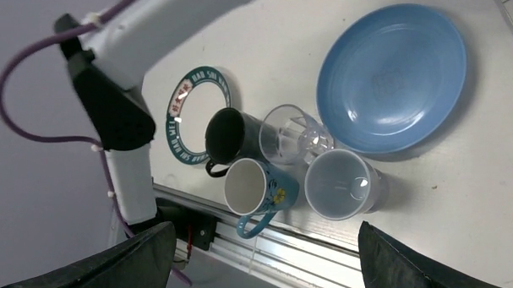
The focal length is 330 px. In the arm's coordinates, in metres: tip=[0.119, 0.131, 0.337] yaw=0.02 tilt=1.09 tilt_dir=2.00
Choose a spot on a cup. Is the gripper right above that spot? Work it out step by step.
Cup: at (247, 197)
Going straight down, the gripper lands at: (438, 221)
Gap right in the image ~ -0.247 m
Gap up in the image ~ 0.034 m
Image right, in the arm's axes = (cos(yaw), sin(yaw)) = (cos(0.02), sin(0.02)) = (1.000, 0.020)
Image up, in the arm's axes = (-sin(yaw), cos(yaw)) = (-0.020, 1.000)
Move = gap right * image right + gap up * image up = -0.247 * (1.000, 0.020) + 0.034 * (-0.020, 1.000) = (-0.248, 0.029) m
Goal = tip + move = (0.119, 0.131) + (-0.248, 0.029) = (-0.129, 0.160) m
Distance to move = sqrt((-0.248)**2 + 0.029**2) = 0.250 m
Lined up (within 0.02 m)? 0.250 >= 0.02, so no
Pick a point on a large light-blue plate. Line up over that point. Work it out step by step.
Large light-blue plate: at (393, 73)
Going straight down, the gripper lands at: (438, 221)
Gap right in the image ~ -0.050 m
Gap up in the image ~ 0.201 m
Image right, in the arm's axes = (cos(yaw), sin(yaw)) = (cos(0.02), sin(0.02)) = (1.000, 0.020)
Image up, in the arm's axes = (-sin(yaw), cos(yaw)) = (-0.020, 1.000)
Move = gap right * image right + gap up * image up = -0.050 * (1.000, 0.020) + 0.201 * (-0.020, 1.000) = (-0.054, 0.200) m
Goal = tip + move = (0.119, 0.131) + (-0.054, 0.200) = (0.065, 0.331) m
Distance to move = sqrt((-0.054)**2 + 0.200**2) = 0.207 m
Lined up already (within 0.02 m)? 0.207 >= 0.02, so no
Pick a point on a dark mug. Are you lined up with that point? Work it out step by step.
Dark mug: at (231, 135)
Going straight down, the gripper lands at: (438, 221)
Gap right in the image ~ -0.305 m
Gap up in the image ~ 0.141 m
Image right, in the arm's axes = (cos(yaw), sin(yaw)) = (cos(0.02), sin(0.02)) = (1.000, 0.020)
Image up, in the arm's axes = (-sin(yaw), cos(yaw)) = (-0.020, 1.000)
Move = gap right * image right + gap up * image up = -0.305 * (1.000, 0.020) + 0.141 * (-0.020, 1.000) = (-0.308, 0.135) m
Goal = tip + move = (0.119, 0.131) + (-0.308, 0.135) = (-0.189, 0.266) m
Distance to move = sqrt((-0.308)**2 + 0.135**2) = 0.336 m
Lined up (within 0.02 m)? 0.336 >= 0.02, so no
